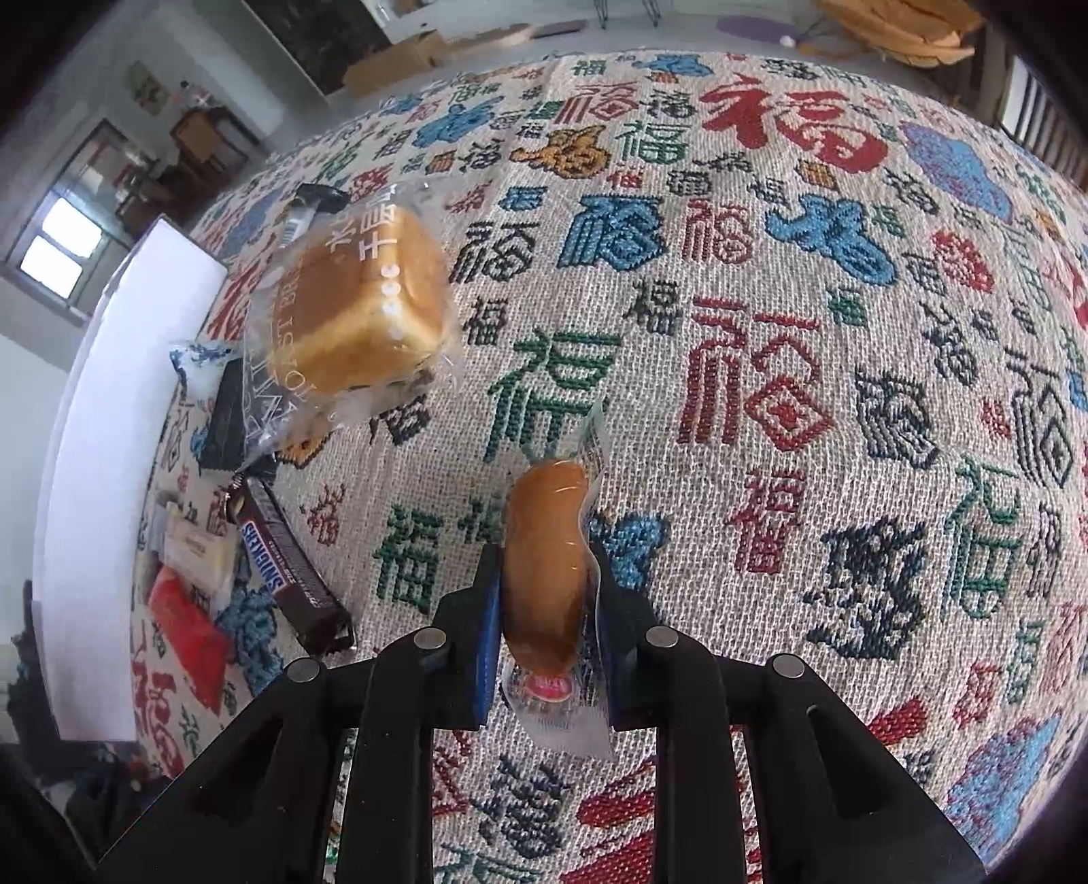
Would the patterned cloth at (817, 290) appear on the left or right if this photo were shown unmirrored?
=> Right.
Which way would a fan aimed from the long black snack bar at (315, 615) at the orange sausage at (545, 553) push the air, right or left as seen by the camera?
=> Right.
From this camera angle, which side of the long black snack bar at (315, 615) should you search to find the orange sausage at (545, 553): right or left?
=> Right.
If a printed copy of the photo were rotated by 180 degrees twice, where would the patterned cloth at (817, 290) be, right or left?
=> Right.
